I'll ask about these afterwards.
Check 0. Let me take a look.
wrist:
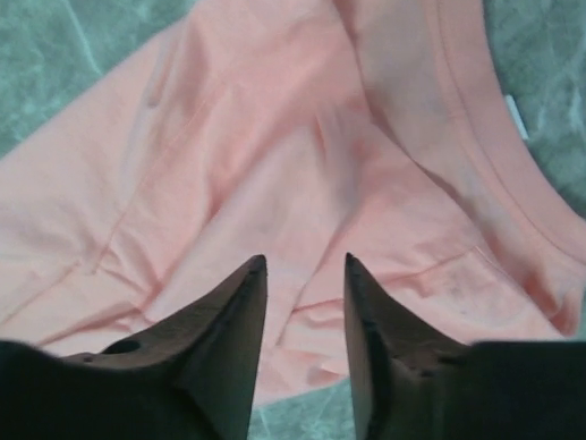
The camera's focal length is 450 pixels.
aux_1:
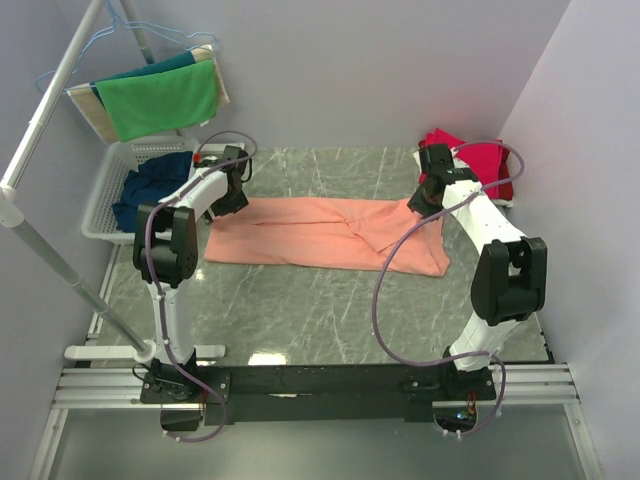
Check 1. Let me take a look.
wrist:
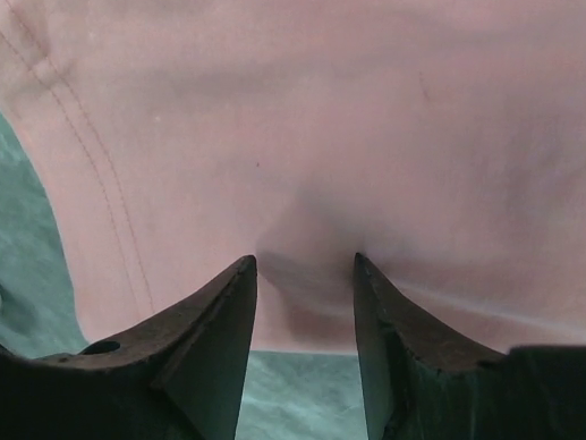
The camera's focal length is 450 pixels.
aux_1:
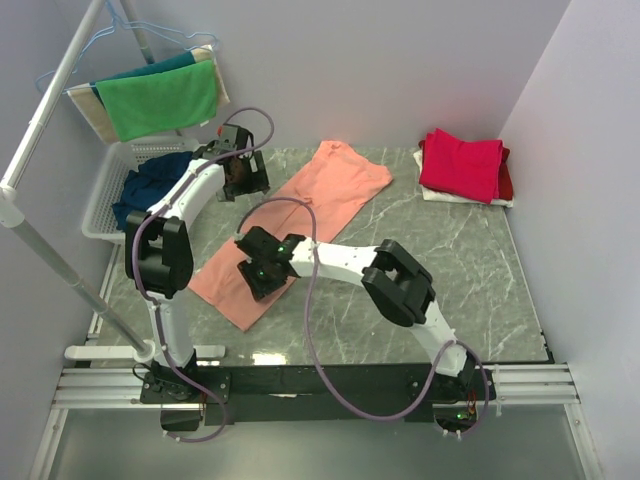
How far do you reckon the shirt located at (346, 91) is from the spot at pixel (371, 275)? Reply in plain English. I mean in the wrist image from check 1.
Close to 2.0 in.
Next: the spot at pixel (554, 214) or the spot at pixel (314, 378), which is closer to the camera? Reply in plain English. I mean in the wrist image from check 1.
Going with the spot at pixel (554, 214).
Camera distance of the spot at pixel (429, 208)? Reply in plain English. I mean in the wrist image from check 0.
Roughly 9.6 in.
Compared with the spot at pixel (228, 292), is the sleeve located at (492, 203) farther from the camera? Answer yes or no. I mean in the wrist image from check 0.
yes
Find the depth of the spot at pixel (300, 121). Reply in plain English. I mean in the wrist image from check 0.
It's about 9.6 in away.
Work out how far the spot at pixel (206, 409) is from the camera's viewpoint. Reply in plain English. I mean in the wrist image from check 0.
The spot at pixel (206, 409) sits about 3.2 in away.
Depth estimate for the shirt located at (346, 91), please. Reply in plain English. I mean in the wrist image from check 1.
It's about 4.7 in away.
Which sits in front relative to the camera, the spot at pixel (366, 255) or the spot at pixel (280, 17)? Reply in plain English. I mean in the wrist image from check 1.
That would be the spot at pixel (280, 17).
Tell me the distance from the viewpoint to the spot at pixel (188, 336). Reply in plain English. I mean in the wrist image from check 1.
The spot at pixel (188, 336) sits about 3.3 in away.
